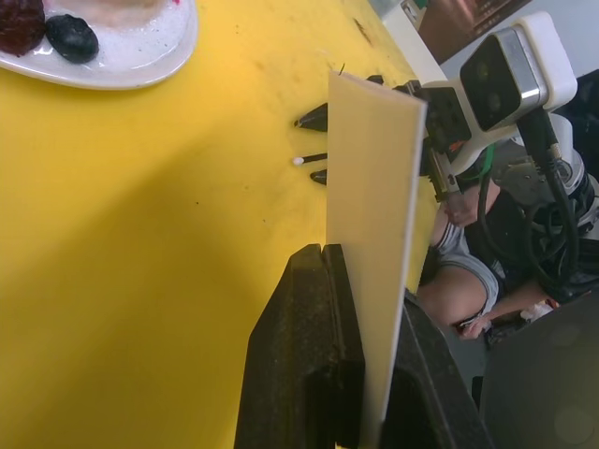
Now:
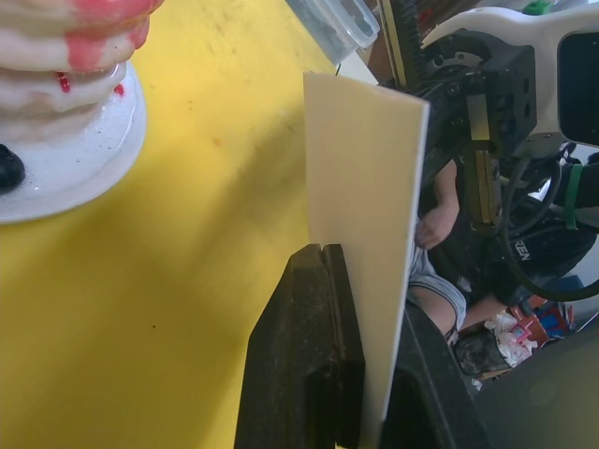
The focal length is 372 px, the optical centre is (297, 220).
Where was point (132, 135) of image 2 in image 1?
[185, 39]
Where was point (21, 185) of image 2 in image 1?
[95, 58]
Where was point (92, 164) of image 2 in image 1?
[151, 55]
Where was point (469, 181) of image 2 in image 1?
moved
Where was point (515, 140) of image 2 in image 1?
moved
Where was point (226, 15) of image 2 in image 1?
out of view
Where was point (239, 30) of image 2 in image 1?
out of view
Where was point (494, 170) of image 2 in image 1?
moved
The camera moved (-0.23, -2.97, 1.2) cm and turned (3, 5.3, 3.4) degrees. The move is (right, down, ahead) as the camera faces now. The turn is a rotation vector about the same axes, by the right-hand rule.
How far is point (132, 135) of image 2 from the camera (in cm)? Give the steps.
Match in image 1: (185, 39)
Lens distortion: small
With the camera's turn undone = (185, 39) rotated by (-3, -5.3, -3.4) degrees = (139, 65)
Parallax in y = 65 - 135 = -70 px
Pixels from centre = 65 - 220 = -155 px
Depth = (focal length · move down - pixels from centre · move ahead) / parallax = (372 · (-2.97) - (-155) · 1.2) / (-70) = (-1104.84 - (-186)) / (-70) = -918.84 / (-70) = 13.1 cm
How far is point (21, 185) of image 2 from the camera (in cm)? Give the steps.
Match in image 1: (95, 58)
Lens distortion: small
With the camera's turn undone = (95, 58) rotated by (-3, -5.3, -3.4) degrees = (44, 86)
Parallax in y = 86 - 185 = -99 px
Pixels from centre = 86 - 220 = -134 px
Depth = (focal length · move down - pixels from centre · move ahead) / parallax = (372 · (-2.97) - (-134) · 1.2) / (-99) = (-1104.84 - (-160.8)) / (-99) = -944.04 / (-99) = 9.5 cm
